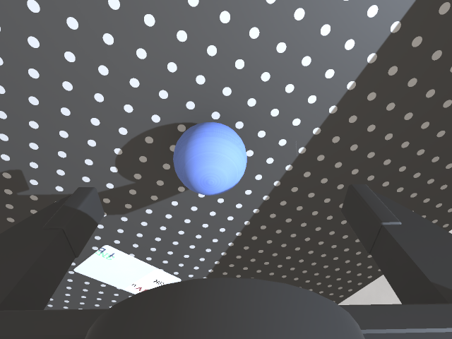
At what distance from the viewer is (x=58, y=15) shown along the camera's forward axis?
106 millimetres

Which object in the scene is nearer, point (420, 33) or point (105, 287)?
point (420, 33)

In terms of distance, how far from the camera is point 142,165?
157 mm

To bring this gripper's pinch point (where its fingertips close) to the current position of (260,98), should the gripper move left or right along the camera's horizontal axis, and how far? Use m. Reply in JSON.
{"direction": "right", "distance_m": 0.020}

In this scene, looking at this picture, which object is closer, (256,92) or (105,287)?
(256,92)

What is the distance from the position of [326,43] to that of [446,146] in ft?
0.383

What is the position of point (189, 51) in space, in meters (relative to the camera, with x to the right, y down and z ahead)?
(-0.018, -0.057, 0.118)

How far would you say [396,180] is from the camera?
17.8cm

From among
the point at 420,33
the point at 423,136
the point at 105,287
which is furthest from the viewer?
the point at 105,287

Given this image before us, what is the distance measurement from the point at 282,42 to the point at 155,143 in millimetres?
89

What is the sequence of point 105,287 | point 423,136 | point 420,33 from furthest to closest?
point 105,287 > point 423,136 > point 420,33

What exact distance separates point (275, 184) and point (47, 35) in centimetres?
15.1

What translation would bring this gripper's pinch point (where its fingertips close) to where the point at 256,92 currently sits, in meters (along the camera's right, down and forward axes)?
(0.018, -0.055, 0.026)

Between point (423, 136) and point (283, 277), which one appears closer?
point (423, 136)

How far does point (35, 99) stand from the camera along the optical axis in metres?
0.128

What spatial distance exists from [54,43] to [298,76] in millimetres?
120

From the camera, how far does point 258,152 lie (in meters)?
0.156

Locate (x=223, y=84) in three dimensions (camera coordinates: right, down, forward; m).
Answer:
(-0.001, -0.045, 0.129)

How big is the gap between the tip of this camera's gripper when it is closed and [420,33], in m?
0.126

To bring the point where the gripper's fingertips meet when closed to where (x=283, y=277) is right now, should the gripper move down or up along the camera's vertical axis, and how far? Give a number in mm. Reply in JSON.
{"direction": "down", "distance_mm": 99}

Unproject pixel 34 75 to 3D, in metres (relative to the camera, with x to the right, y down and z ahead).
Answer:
(-0.095, -0.047, 0.120)

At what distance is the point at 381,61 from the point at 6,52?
18.4 centimetres

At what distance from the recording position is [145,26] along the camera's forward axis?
11.1cm

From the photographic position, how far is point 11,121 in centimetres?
13.4

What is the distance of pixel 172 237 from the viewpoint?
0.203m

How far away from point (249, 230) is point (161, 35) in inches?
6.03

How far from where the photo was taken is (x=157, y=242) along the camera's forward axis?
20.7 centimetres
